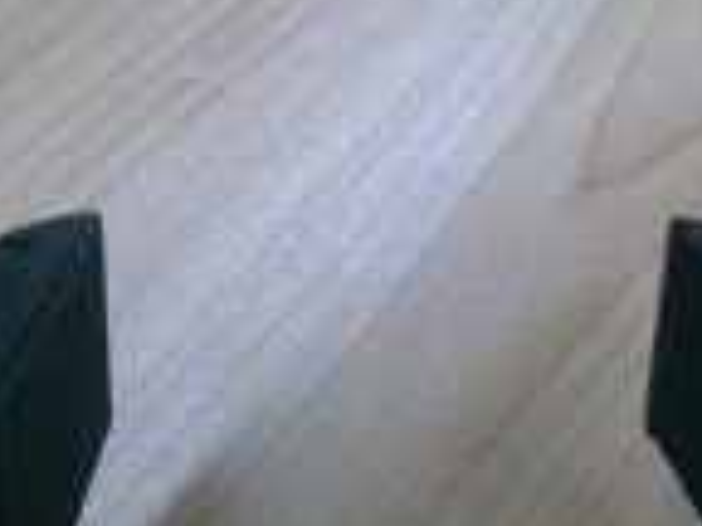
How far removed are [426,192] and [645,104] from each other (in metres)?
0.033

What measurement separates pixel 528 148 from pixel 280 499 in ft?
0.184

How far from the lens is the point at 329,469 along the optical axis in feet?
0.393

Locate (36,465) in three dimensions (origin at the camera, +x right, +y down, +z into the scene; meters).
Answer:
(-0.023, 0.015, 0.077)

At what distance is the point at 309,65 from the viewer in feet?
0.484

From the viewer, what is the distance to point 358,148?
0.462ft

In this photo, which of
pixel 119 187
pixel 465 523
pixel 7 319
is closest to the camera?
pixel 7 319

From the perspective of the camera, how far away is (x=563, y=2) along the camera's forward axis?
15.2 centimetres

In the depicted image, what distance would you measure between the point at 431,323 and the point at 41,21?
74 mm

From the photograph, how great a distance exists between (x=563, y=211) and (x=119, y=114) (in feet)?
0.200

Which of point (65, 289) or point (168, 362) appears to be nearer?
point (65, 289)

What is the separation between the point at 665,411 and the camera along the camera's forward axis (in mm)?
109

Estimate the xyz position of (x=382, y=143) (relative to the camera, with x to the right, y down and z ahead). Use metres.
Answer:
(0.004, -0.016, 0.141)

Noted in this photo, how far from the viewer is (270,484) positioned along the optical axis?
0.391 feet

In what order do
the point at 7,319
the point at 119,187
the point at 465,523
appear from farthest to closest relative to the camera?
the point at 119,187 → the point at 465,523 → the point at 7,319

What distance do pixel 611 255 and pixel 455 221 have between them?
1.9cm

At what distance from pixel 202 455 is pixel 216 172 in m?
0.039

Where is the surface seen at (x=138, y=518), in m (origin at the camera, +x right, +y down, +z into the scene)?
(-0.024, 0.028, 0.117)

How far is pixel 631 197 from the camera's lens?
0.136 meters

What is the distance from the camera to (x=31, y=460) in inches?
3.01

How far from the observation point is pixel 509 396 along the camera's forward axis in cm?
12.4

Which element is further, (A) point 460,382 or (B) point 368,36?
(B) point 368,36
